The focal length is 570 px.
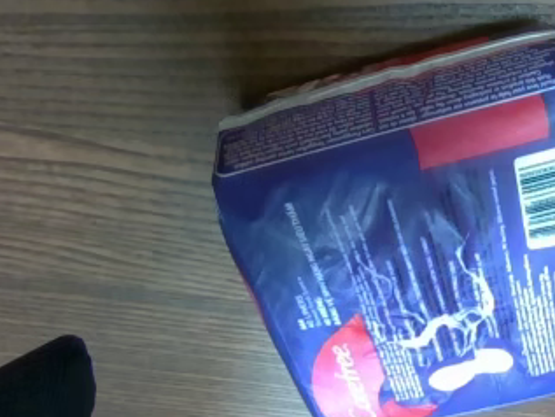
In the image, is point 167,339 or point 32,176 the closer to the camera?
point 32,176

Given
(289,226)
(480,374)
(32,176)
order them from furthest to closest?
1. (32,176)
2. (480,374)
3. (289,226)

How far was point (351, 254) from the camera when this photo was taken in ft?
0.570

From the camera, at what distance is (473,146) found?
0.496 ft

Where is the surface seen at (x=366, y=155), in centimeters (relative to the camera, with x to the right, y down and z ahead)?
(2.5, -1.5, 15.9)

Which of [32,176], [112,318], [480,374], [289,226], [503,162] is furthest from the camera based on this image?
[112,318]

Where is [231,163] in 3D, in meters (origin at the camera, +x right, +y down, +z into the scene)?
(-0.013, -0.013, 0.174)

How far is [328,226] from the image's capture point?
0.170 metres

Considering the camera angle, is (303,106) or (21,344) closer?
(303,106)

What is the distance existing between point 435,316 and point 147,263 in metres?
0.133

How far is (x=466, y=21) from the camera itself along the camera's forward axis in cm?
18.7

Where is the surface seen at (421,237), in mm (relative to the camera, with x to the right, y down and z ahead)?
(43, 9, 166)

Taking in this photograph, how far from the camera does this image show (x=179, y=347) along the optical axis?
0.286 m

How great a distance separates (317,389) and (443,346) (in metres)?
0.049

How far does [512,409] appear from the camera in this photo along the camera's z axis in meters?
0.283

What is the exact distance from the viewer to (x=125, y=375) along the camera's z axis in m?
0.300

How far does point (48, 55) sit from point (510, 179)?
16.7 centimetres

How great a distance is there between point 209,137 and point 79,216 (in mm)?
68

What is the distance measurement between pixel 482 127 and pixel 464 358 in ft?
0.279

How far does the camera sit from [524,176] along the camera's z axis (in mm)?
152

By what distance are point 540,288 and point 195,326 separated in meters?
0.163

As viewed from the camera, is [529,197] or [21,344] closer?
[529,197]

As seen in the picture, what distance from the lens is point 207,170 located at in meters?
0.233
